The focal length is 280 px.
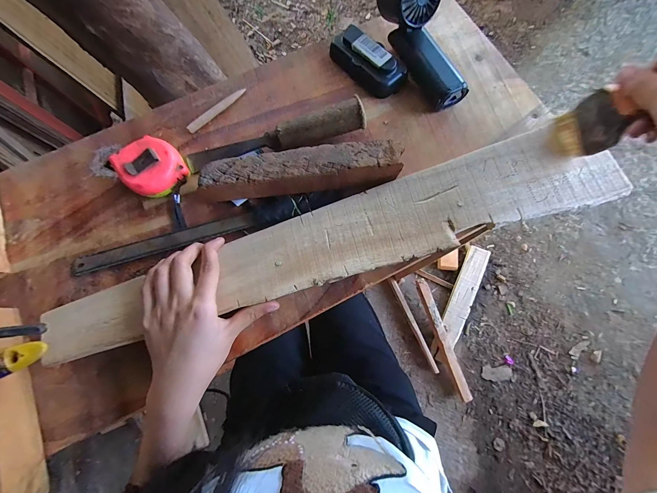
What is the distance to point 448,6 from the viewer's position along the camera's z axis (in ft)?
1.318

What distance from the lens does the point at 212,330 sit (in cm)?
25.2

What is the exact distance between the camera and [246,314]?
27.3 cm

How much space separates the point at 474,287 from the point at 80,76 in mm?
1716

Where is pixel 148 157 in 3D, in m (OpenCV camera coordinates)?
(-0.198, -0.098, 0.304)

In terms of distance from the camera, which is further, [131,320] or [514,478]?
[514,478]

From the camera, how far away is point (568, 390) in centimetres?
104.0

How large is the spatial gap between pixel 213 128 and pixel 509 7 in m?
1.882

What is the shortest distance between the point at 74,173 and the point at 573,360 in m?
1.533

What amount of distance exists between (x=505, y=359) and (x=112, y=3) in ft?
5.516

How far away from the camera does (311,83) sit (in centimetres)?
36.4

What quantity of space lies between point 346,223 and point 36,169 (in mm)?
386

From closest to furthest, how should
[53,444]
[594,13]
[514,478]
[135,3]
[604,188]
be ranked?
[53,444] < [604,188] < [135,3] < [514,478] < [594,13]

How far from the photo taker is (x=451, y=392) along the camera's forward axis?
1078 millimetres

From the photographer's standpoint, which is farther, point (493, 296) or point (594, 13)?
point (594, 13)

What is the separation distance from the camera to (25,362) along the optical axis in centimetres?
24.1

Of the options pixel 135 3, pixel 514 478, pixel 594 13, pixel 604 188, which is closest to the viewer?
pixel 604 188

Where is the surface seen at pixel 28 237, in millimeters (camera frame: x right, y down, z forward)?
(-344, -10, 317)

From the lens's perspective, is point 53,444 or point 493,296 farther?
point 493,296

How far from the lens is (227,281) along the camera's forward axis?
0.280 metres

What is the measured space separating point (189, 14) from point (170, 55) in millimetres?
185

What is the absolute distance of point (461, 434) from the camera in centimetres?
104.0

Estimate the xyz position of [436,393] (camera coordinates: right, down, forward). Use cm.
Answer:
(41.8, 56.7, 107.1)
